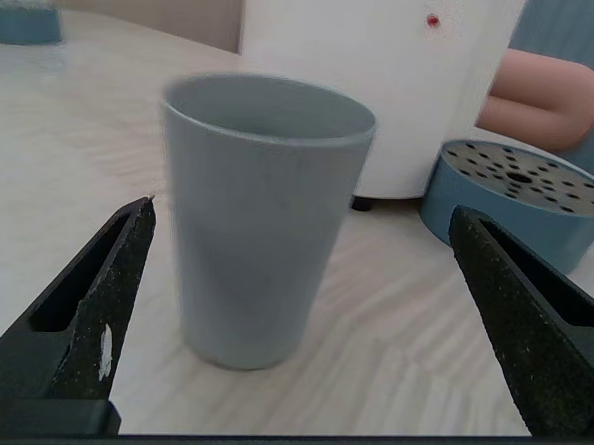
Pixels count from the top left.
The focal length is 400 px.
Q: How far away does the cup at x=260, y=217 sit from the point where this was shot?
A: 5.2 in
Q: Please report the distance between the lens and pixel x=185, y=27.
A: 52.8 in
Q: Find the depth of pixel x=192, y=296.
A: 6.4 in
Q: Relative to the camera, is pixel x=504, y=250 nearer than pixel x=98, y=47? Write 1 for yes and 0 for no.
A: 1
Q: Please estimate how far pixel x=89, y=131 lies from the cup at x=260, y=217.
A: 12.6 in
